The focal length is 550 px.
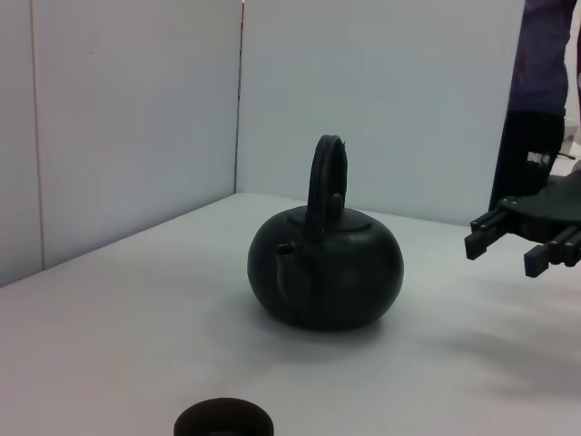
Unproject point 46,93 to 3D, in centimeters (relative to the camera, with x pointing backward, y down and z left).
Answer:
(-53.4, -12.2, 22.7)

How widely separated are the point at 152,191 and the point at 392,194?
0.36m

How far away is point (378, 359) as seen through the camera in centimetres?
42.5

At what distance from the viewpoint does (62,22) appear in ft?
1.75

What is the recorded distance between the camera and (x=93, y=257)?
60.6 centimetres

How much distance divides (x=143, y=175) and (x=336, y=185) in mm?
334

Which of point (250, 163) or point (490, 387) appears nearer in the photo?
point (490, 387)

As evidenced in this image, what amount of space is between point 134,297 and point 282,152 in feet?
1.48

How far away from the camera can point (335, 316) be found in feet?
1.43

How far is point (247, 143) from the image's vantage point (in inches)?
36.19

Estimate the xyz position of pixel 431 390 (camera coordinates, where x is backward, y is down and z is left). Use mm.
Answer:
(-388, 119, -103)

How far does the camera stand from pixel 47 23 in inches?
20.43

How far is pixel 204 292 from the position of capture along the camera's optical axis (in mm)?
529

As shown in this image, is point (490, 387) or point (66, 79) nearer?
point (490, 387)

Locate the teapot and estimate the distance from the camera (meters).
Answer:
(327, 267), 0.422 meters

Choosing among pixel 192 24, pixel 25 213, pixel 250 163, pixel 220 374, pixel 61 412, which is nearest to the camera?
pixel 61 412

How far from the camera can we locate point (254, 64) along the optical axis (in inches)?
34.51

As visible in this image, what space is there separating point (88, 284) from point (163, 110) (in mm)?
275
